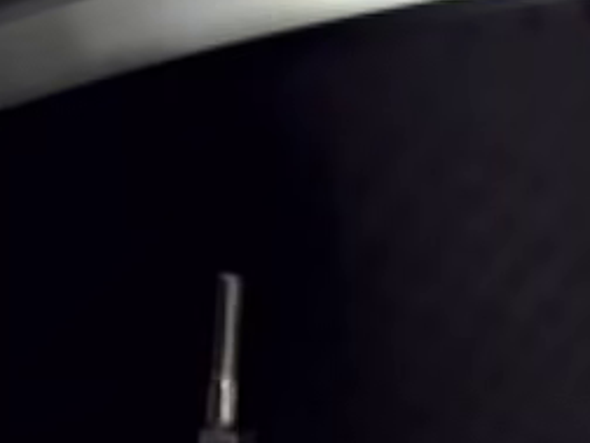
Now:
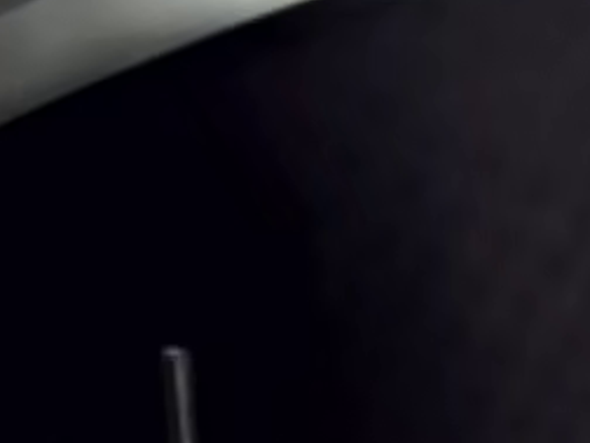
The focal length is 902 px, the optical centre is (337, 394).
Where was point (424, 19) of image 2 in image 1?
[464, 39]
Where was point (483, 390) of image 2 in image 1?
[474, 342]
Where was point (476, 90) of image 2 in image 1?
[497, 99]
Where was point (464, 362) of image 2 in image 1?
[461, 316]
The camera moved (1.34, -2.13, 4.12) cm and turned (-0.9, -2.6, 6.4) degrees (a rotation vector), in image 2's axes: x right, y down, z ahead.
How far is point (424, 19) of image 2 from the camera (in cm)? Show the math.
Same point in image 1: (464, 39)
Lens distortion: too large to triangulate
Estimated depth ~ 15.9 cm
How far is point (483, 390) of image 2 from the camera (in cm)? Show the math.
Same point in image 1: (474, 342)
Lens distortion: small
With the camera's turn undone = (474, 342) rotated by (0.9, 2.6, -6.4) degrees = (509, 310)
Parallax in y = 310 - 390 = -80 px
Pixels from centre = 310 - 394 = -84 px
Depth = (focal length * move down - pixels from centre * move ahead) / parallax = (902 * (-2.13) - (-84) * 4.12) / (-80) = (-1921.26 - (-346.08)) / (-80) = -1575.18 / (-80) = 19.7 cm
